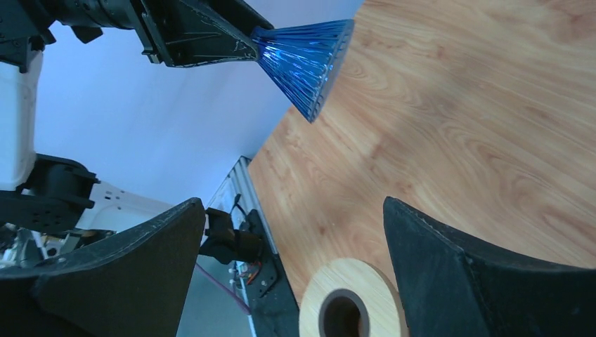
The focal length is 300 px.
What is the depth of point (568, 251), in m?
0.284
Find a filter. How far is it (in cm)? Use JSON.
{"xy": [303, 50], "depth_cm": 23.5}
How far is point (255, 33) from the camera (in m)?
0.268
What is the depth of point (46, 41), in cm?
30.6
